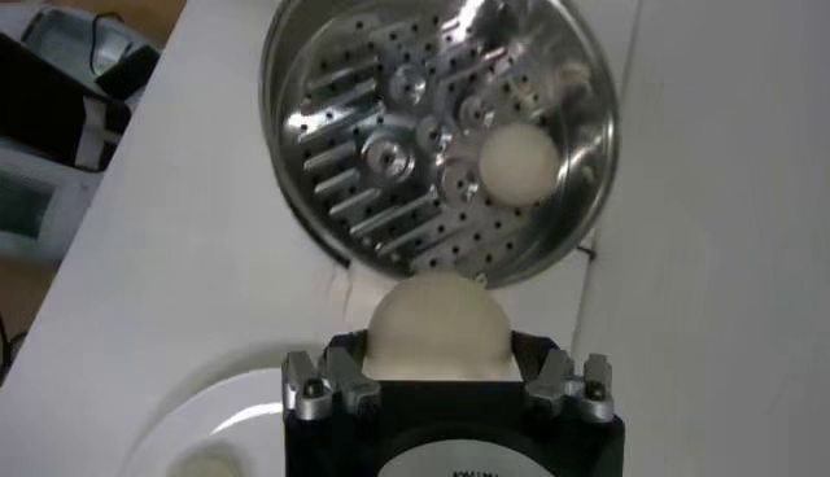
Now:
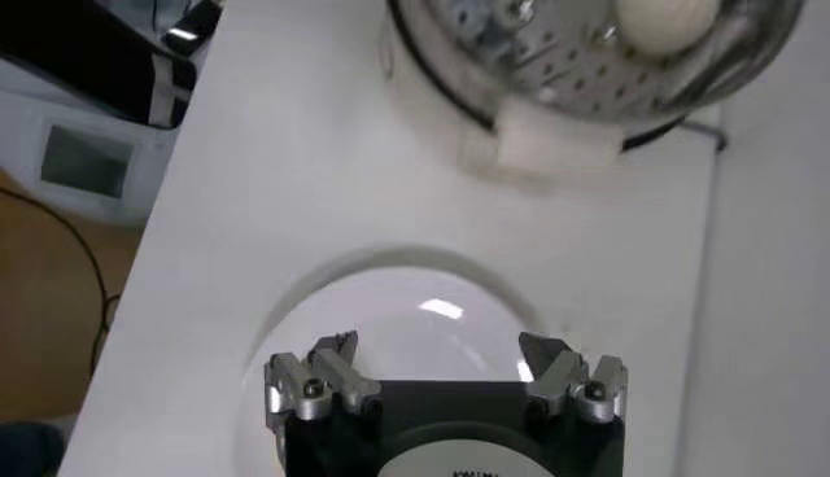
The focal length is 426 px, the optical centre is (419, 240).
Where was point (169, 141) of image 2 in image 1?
[92, 186]
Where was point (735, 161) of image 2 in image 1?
[603, 270]
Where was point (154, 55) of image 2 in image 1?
[86, 98]
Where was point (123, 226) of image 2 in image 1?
[38, 261]
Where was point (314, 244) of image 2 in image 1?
[208, 338]
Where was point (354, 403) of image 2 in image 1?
on the gripper
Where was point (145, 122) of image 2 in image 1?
[72, 162]
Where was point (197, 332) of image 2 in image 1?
[79, 425]
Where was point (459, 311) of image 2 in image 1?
hidden
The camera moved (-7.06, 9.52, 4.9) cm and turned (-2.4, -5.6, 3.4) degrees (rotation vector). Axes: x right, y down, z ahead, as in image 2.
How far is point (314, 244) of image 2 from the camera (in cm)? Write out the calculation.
In image 1: (208, 338)
Lens distortion: small
Without the rotation = (208, 338) rotated by (2.4, 5.6, -3.4) degrees = (264, 326)
Shift in y = 326 - 244 = 82 px
Pixels from centre = 326 - 240 = 86 px
Depth = (focal length × move down - pixels from centre × move ahead) / shift = (426 × 9.52 - 86 × 4.9) / 82 = (4055.52 - 421.4) / 82 = 3634.12 / 82 = 44.3 cm
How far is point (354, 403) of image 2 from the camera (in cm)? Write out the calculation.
In image 1: it moves with the camera, so can't triangulate
Estimated depth ≈ 14.5 cm
